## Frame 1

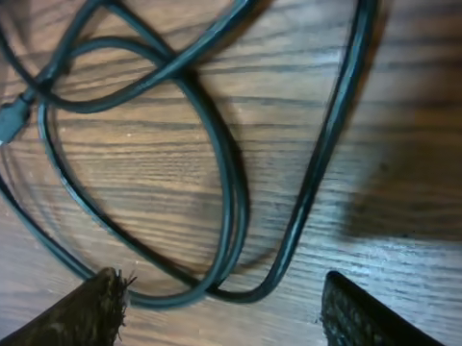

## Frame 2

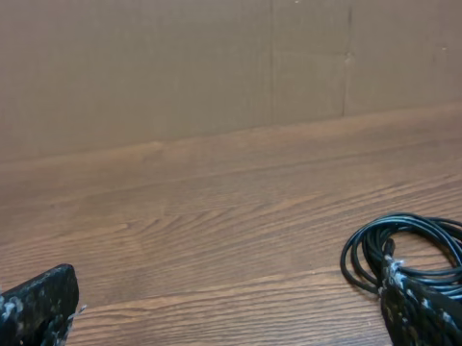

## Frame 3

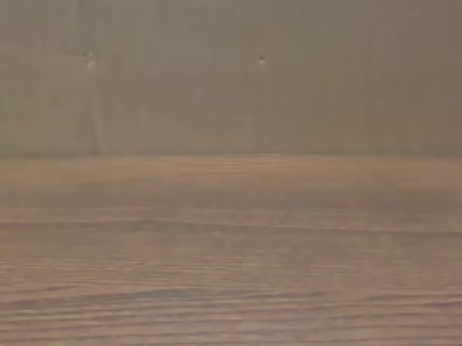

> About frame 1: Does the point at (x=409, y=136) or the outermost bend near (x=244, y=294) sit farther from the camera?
Between the point at (x=409, y=136) and the outermost bend near (x=244, y=294), the one lying at greater depth is the outermost bend near (x=244, y=294).
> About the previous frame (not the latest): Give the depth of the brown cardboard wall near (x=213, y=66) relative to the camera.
The brown cardboard wall near (x=213, y=66) lies at roughly 568 mm from the camera.
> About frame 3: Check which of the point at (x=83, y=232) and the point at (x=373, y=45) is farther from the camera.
For the point at (x=83, y=232) versus the point at (x=373, y=45), the deeper object is the point at (x=373, y=45).
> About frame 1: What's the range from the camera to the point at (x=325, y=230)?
The range from the camera to the point at (x=325, y=230) is 112 mm.
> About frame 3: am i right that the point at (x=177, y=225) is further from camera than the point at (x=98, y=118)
No.
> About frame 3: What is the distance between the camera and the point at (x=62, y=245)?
The camera depth at the point at (x=62, y=245) is 463 mm.
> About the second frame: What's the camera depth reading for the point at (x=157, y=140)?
The point at (x=157, y=140) lies at roughly 621 mm from the camera.
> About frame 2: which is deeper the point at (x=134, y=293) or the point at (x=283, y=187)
Of the point at (x=134, y=293) and the point at (x=283, y=187), the one farther from the camera is the point at (x=283, y=187).
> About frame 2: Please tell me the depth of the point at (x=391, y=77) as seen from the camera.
The camera sees the point at (x=391, y=77) at a depth of 616 mm.
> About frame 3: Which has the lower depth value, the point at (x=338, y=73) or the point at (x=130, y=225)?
Of the point at (x=338, y=73) and the point at (x=130, y=225), the shallower in depth is the point at (x=130, y=225).
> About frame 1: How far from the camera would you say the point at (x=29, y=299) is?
The range from the camera to the point at (x=29, y=299) is 251 mm.
